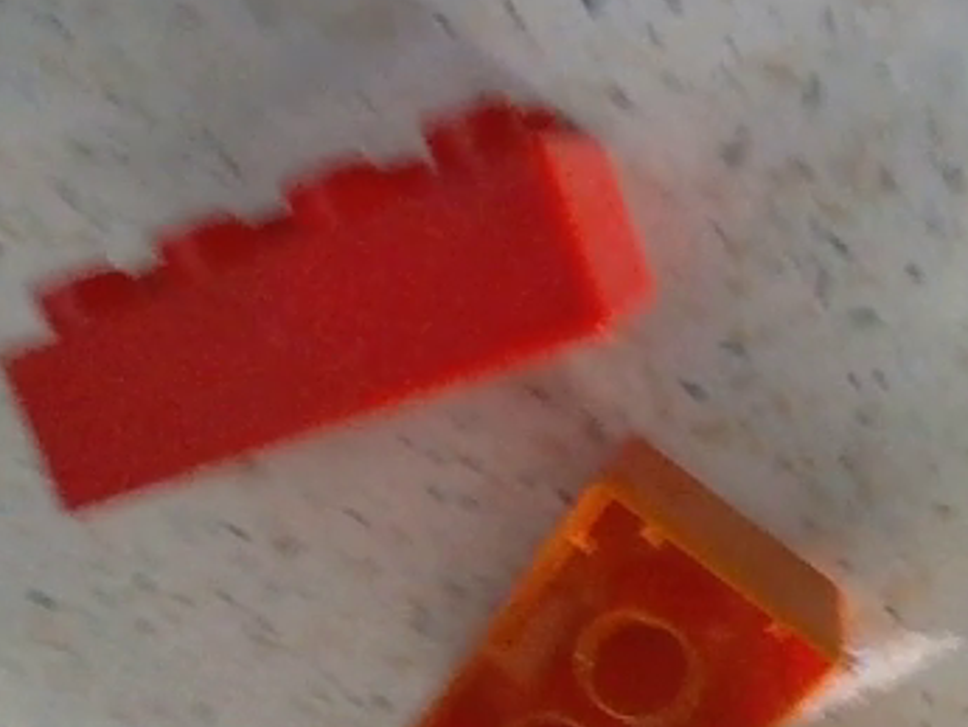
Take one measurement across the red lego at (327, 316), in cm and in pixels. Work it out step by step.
Physical span ≈ 2.1 cm
Opposite edges: (284, 210), (366, 410)
Span in the image = √((366 - 284)² + (410 - 210)²) = 216 px
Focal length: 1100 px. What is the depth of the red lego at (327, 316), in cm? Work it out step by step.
Depth = focal length · physical span / span in the image = 1100 · 2.1 / 216 = 10.7 cm
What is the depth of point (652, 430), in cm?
13.4
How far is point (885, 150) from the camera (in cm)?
12.1
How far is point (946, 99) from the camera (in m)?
0.119
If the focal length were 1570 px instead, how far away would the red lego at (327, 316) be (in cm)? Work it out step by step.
Depth = focal length · physical span / span in the image = 1570 · 2.1 / 216 = 15.3 cm
